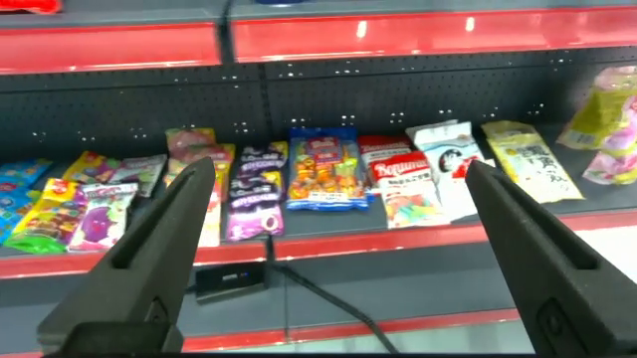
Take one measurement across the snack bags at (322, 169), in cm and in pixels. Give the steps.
Actual size: about 15.0 cm
Edges: (290, 169), (360, 169)
Apparent size = 360 - 290 = 70 px
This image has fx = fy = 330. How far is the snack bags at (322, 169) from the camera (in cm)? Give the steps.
Distance = focal length * actual size / apparent size = 330 * 15.0 / 70 = 70.7 cm
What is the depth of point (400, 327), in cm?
92.7
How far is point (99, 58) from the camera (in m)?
0.33
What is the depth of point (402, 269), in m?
0.99
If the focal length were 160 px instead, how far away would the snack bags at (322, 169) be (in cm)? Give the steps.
Distance = focal length * actual size / apparent size = 160 * 15.0 / 70 = 34.3 cm
